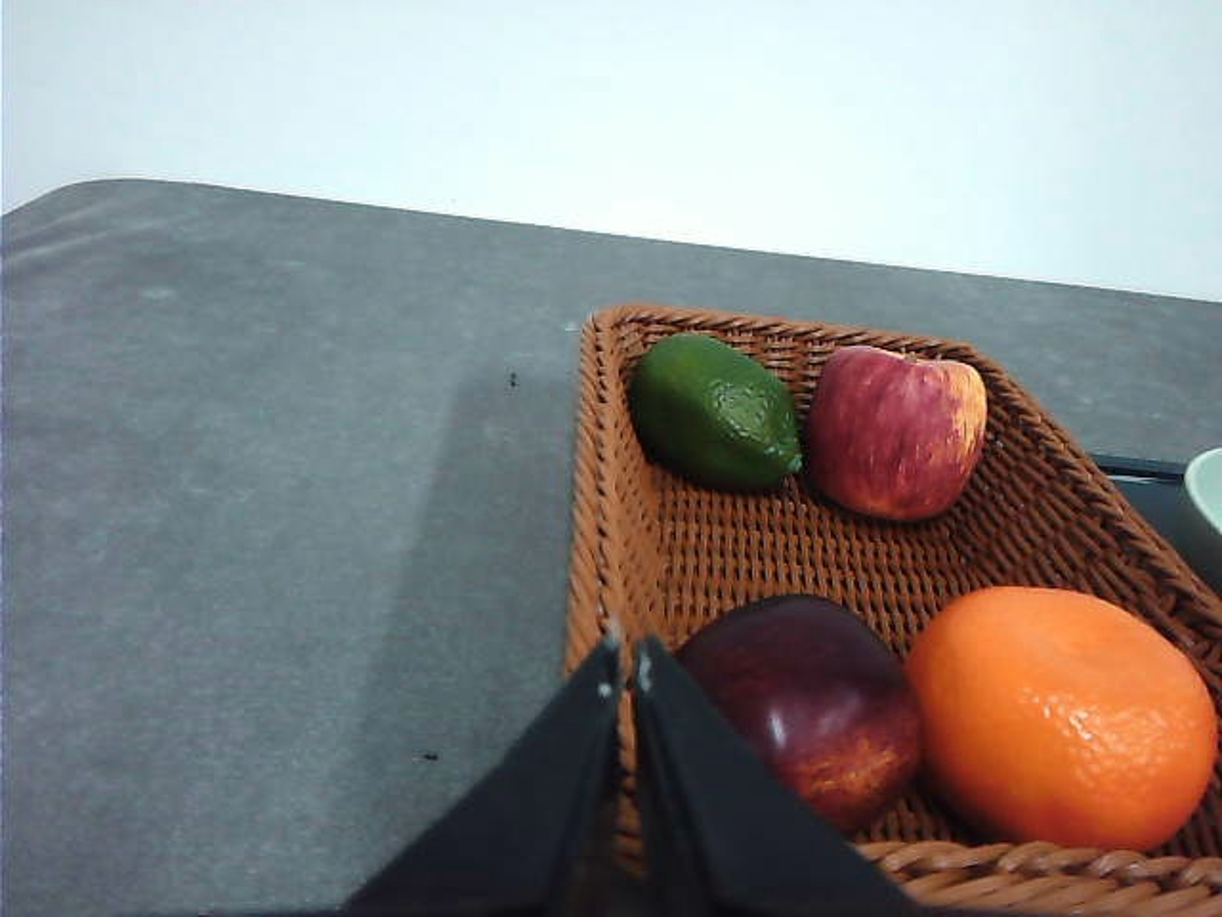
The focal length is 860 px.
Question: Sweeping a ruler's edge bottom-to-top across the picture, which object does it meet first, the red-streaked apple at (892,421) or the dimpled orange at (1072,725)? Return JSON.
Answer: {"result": "the dimpled orange"}

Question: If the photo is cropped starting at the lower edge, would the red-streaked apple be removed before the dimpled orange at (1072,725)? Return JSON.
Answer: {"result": "no"}

